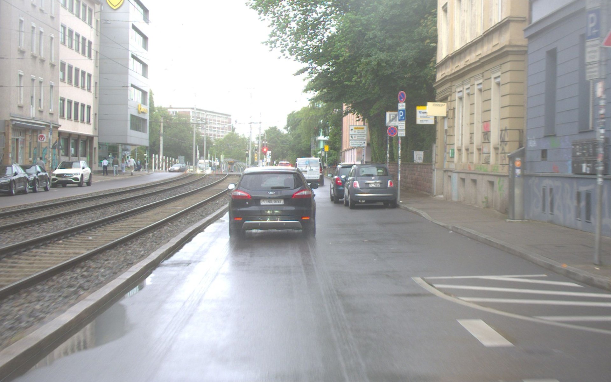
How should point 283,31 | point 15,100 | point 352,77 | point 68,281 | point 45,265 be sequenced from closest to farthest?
point 68,281 → point 45,265 → point 283,31 → point 352,77 → point 15,100

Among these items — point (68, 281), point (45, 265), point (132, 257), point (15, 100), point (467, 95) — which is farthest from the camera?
point (15, 100)

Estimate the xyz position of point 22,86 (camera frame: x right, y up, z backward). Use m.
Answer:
(-16.97, 6.03, -65.83)

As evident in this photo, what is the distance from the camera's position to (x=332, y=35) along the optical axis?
5532 centimetres

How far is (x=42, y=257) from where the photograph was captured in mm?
17734

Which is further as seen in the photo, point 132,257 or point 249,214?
point 249,214

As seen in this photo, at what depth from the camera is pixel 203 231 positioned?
23860mm

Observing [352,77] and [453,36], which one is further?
[352,77]

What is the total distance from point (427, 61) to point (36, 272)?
103 ft

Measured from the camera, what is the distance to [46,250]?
18913mm

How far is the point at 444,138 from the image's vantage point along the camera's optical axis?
47620 millimetres

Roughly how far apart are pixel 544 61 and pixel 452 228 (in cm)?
458

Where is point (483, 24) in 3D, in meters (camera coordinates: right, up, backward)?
(5.88, 5.29, -35.58)

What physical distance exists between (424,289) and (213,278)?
119 inches

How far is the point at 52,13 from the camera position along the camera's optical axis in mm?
73869

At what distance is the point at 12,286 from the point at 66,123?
6685 centimetres

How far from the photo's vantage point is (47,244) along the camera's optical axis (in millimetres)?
19717

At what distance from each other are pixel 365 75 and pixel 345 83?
8393 mm

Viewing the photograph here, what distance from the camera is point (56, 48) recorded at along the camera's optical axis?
7571cm

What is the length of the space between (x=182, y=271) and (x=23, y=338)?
20.7 feet

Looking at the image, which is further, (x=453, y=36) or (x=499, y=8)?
(x=453, y=36)

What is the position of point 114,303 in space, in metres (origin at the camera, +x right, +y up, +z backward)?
(-2.13, -1.30, -12.27)

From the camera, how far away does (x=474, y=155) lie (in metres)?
37.2
